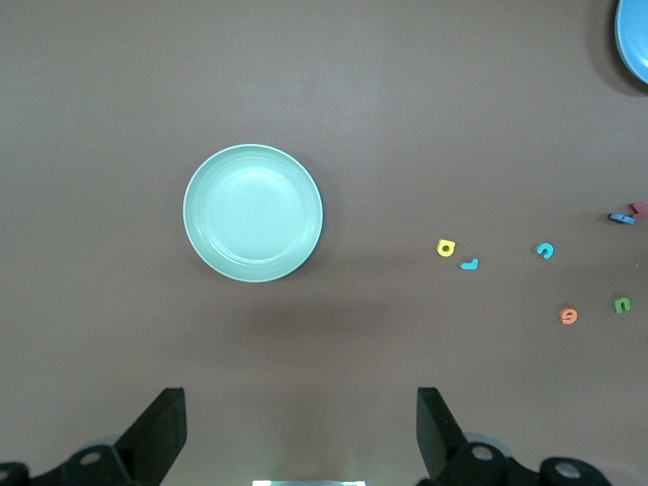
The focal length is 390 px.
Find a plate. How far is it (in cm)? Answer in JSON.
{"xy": [253, 201], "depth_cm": 57.3}
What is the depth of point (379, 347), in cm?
63.1
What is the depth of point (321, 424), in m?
0.654
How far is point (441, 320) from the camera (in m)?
0.626
